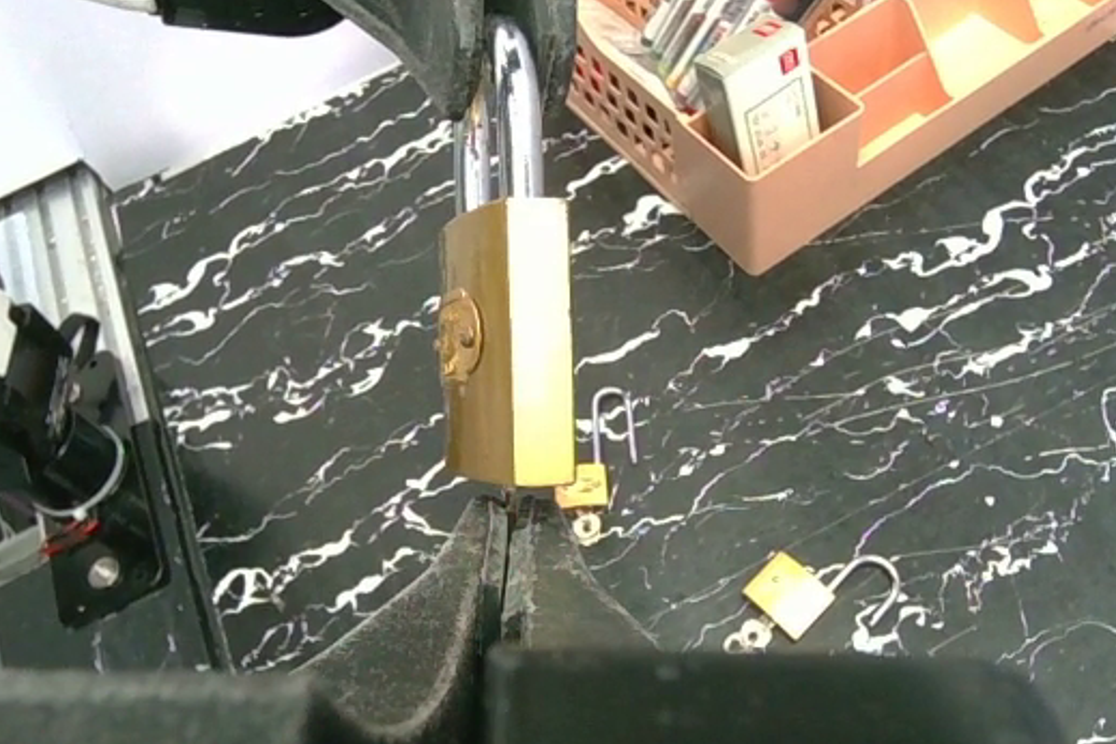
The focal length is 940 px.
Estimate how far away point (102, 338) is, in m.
0.677
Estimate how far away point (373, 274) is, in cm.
65.5
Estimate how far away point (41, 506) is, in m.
0.569
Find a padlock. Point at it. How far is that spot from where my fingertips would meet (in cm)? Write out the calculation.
Where the fingertips would meet: pixel (513, 522), depth ≈ 14.9 cm
Padlock: pixel (506, 317), depth ≈ 12.7 cm
Ahead = object depth - fingertip depth = 12.7 - 14.9 = -2.2 cm
Right of the fingertips ≈ 0.0 cm
Down from the fingertips ≈ -3.0 cm
Straight-line distance = √(ahead² + right² + down²) = √((-2.2)² + 0.0² + (-3.0)²) = 3.7 cm
